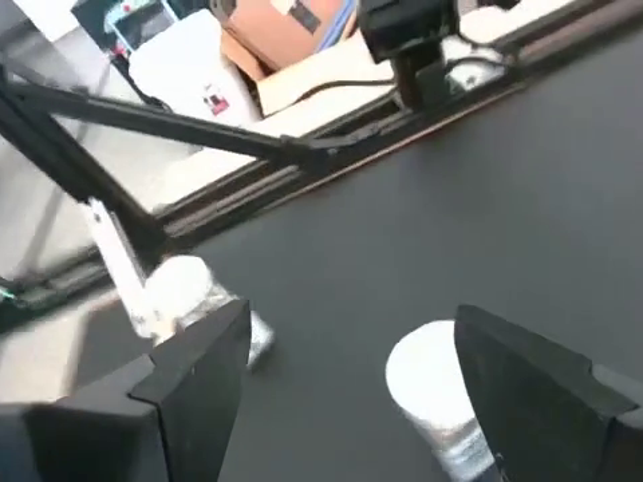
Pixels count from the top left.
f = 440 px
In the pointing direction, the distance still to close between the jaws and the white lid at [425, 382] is 6.6 centimetres.
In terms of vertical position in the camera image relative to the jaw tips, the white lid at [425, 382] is further down.
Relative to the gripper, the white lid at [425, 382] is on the right.
